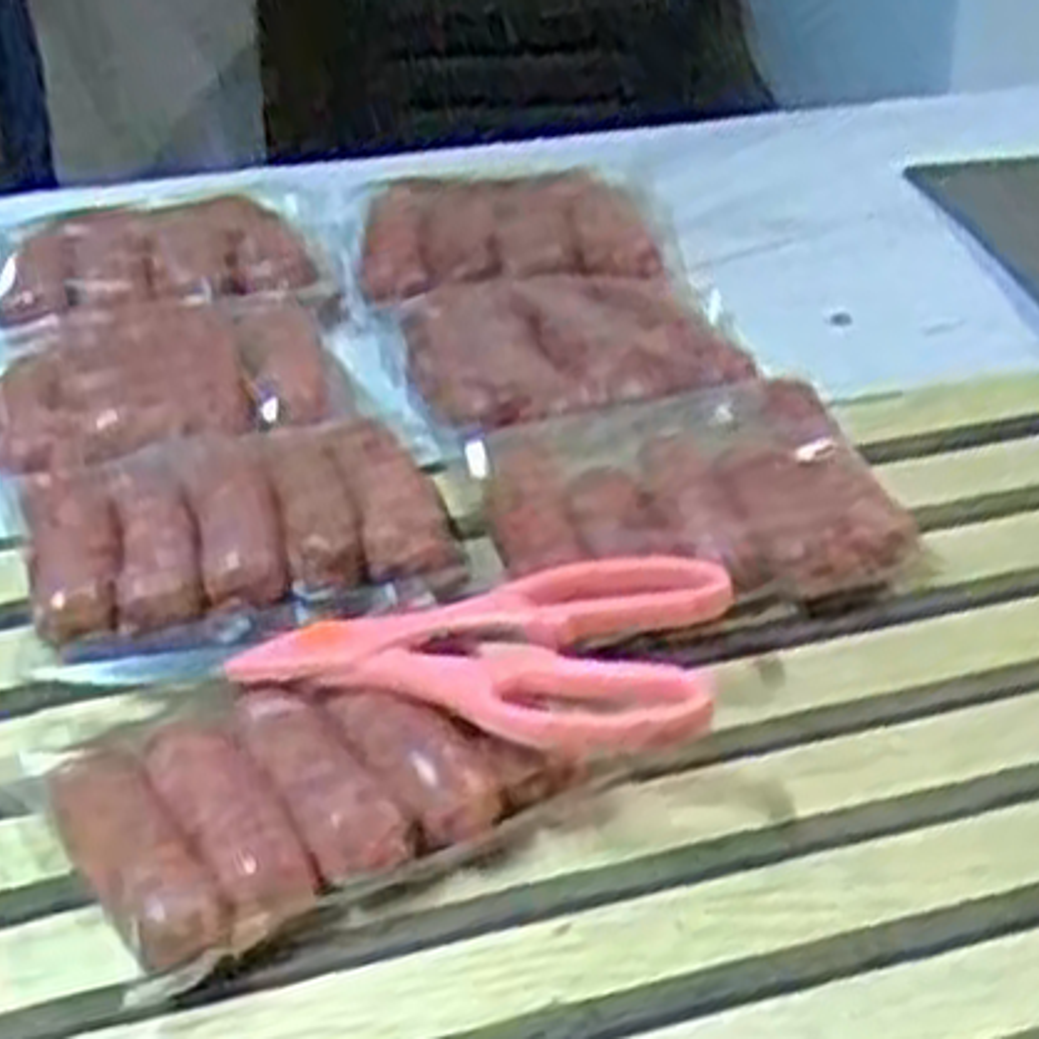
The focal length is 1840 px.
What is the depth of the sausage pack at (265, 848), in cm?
52.3
